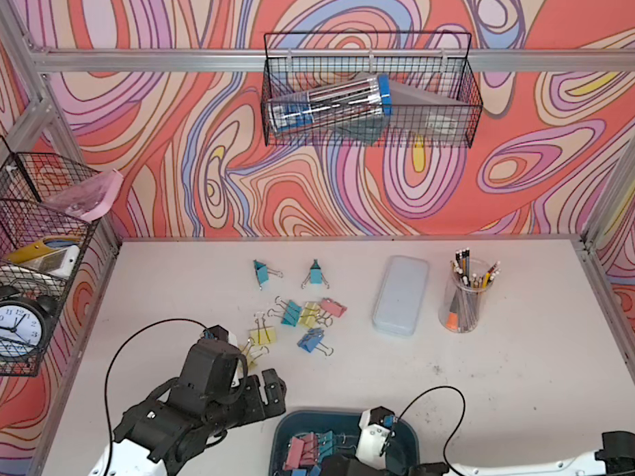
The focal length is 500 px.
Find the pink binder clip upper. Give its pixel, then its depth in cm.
(335, 310), 107.9 cm
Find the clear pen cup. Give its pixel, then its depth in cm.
(468, 281), 93.2 cm
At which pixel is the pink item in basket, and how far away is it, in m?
(89, 199), 0.786 m
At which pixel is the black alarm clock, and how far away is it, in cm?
(11, 328), 68.6 cm
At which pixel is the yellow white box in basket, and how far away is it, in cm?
(59, 257), 75.3 cm
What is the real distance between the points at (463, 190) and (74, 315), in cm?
92.0
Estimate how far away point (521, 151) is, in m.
1.086
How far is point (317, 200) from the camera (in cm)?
118.8
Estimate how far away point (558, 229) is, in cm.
126.7
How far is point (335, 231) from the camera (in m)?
1.255
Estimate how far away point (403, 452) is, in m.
0.880
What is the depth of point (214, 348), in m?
0.611
